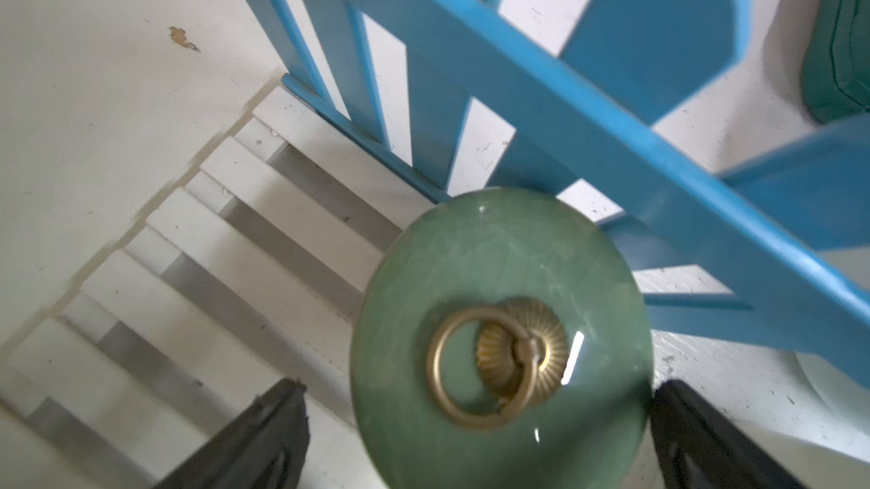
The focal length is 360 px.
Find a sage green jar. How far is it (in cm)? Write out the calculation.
Position in the image: (502, 245)
Endpoints: (352, 353), (651, 353)
Apparent size = 651 - 352 = 299 px
Real size ≈ 7.6 cm
Depth = focal length * real size / apparent size = 360 * 7.6 / 299 = 9.2 cm
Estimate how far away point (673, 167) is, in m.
0.064
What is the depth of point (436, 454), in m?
0.083
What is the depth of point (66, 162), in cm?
17.1
